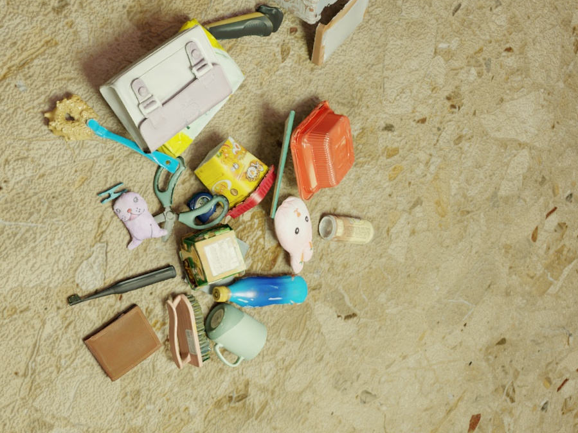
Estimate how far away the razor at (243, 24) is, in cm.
118.1
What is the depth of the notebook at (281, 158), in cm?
119.3
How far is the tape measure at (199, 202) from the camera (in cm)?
118.3
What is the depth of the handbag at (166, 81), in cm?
102.9
